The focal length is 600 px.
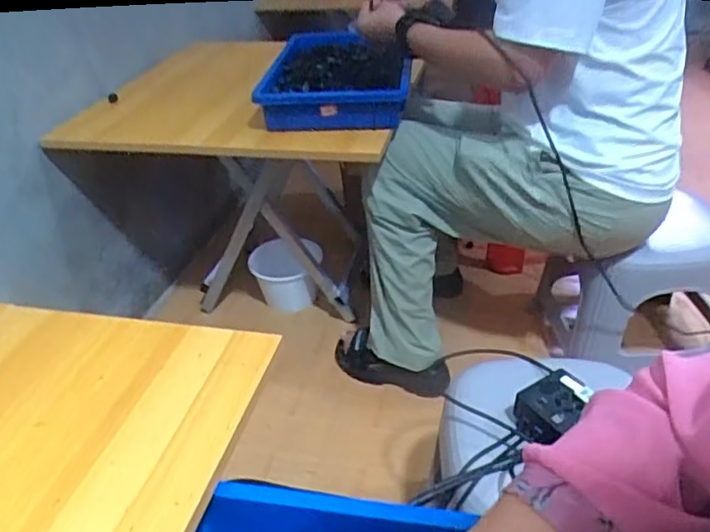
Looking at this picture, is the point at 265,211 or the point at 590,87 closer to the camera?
the point at 590,87

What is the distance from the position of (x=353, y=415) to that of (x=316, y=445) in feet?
0.330

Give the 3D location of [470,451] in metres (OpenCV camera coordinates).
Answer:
(0.140, 0.224, 0.724)

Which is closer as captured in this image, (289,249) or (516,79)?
(516,79)

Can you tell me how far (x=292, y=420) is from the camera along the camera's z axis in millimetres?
1174

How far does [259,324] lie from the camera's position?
4.877 ft

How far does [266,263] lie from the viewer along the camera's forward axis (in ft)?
4.547

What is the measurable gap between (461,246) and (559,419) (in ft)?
2.654

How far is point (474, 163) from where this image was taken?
96.0cm

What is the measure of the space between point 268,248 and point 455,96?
1.723ft

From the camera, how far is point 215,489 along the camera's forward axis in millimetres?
453

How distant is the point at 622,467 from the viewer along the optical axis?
0.313 m

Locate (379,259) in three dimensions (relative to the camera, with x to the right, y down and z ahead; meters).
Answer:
(0.045, -0.011, 1.085)

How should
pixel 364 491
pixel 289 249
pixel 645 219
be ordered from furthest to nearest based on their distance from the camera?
pixel 289 249
pixel 364 491
pixel 645 219

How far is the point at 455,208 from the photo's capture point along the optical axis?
1.010 meters

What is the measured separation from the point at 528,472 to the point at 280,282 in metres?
1.094

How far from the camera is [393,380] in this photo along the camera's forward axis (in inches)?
47.65

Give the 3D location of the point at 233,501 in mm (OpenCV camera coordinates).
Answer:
(-91, 175, 448)

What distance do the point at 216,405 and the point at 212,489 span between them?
0.076 metres

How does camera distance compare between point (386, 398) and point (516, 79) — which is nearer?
point (516, 79)

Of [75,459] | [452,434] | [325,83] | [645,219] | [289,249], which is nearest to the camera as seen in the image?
[75,459]

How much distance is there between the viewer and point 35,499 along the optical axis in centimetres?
44.1

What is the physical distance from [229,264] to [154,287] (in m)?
0.204
